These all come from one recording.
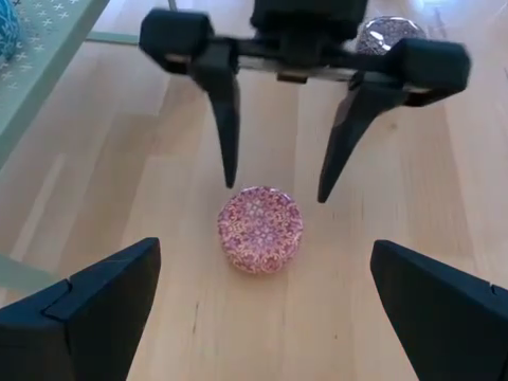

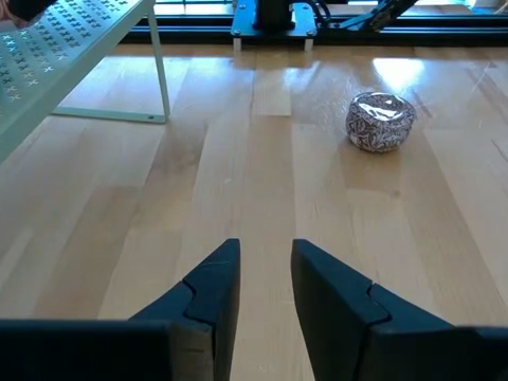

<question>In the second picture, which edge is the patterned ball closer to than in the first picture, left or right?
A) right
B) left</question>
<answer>A)</answer>
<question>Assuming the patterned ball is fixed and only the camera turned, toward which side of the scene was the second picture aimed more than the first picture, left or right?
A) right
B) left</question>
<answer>B)</answer>
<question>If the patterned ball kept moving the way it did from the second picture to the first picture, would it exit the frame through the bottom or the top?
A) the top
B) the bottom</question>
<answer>B)</answer>
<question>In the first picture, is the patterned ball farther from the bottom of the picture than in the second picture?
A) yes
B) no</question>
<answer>B)</answer>
